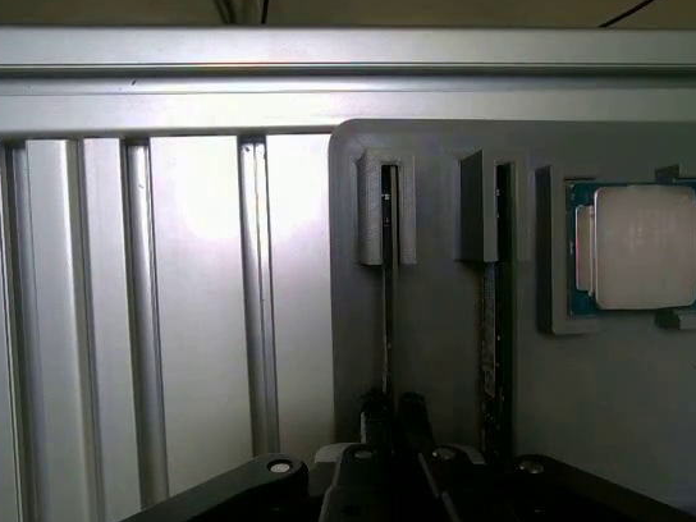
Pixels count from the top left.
> Find the real distance, not the image one, between the ram at column 387, row 297 and the grey holder at column 632, row 399. No need to be exact.
Close to 10 cm.
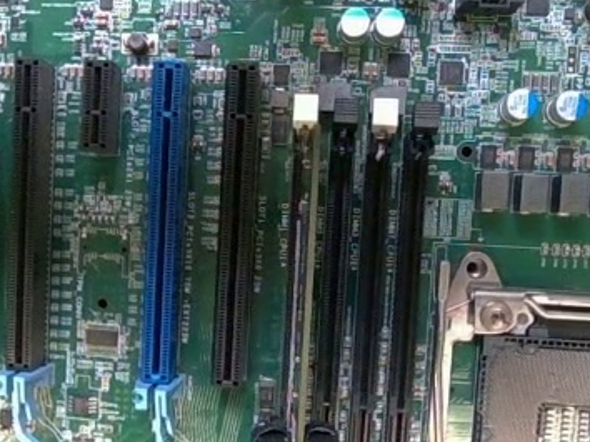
> Find the real distance, not the image one, between the white latch at column 307, row 109 and the open processor socket at column 569, row 411. No need to be exact.
Close to 11 cm.
